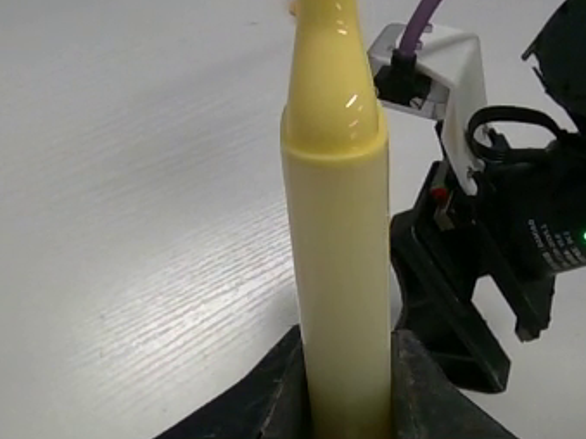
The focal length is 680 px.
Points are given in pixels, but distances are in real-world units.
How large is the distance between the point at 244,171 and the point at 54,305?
0.144 meters

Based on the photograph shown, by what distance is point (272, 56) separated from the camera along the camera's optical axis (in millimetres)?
510

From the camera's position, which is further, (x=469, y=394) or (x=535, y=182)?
(x=469, y=394)

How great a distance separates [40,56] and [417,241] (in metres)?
0.307

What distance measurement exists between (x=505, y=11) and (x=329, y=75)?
558 millimetres

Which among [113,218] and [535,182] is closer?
[535,182]

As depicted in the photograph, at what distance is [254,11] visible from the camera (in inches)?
20.72

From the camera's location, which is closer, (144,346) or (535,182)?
(535,182)

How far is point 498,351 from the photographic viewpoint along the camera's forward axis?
313 millimetres

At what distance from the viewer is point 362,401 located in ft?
0.357

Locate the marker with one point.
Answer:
[337, 190]

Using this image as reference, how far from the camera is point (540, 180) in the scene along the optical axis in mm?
291

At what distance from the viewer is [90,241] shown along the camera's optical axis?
416 mm

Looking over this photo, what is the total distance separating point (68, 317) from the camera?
15.43 inches

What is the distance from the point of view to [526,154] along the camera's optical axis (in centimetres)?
30.2

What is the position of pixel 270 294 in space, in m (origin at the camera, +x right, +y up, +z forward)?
(-0.013, -0.047, 0.420)

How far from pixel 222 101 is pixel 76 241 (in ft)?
0.457

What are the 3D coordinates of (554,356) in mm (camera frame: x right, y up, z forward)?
(177, -93, 437)
